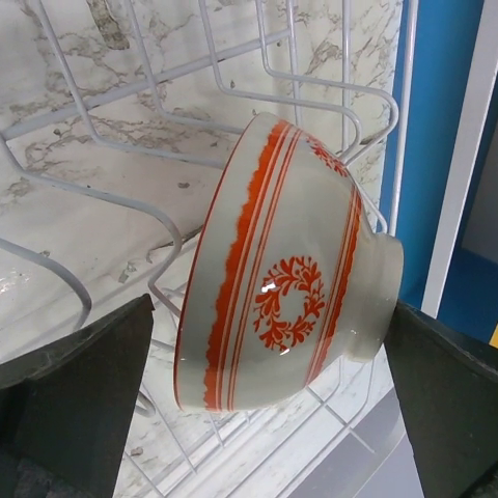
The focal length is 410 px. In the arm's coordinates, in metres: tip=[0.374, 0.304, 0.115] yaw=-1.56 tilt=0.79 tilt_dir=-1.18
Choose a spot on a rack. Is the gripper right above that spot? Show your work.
Rack: at (196, 438)
Spot straight below the gripper: (264, 306)
Error right in the image ≈ 0.013 m (measured in the arm's xy plane; from this camera angle, the point appears left of the landing spot)
Error up in the image ≈ -0.229 m
Image right, in the arm's axes = (cos(yaw), sin(yaw)) = (cos(-1.56), sin(-1.56)) = (0.011, -1.000)
Image up, in the arm's axes = (-sin(yaw), cos(yaw)) = (1.000, 0.011)
Move = error right × image right + error up × image up = 0.013 × (0.011, -1.000) + (-0.229) × (1.000, 0.011) = (-0.229, -0.016) m
Target = tip + move = (0.374, 0.304) + (-0.229, -0.016) = (0.145, 0.288) m
Length of the move = √((-0.229)² + (-0.016)²) = 0.230 m
Lined up (within 0.02 m)? 0.230 ≥ 0.02, so no
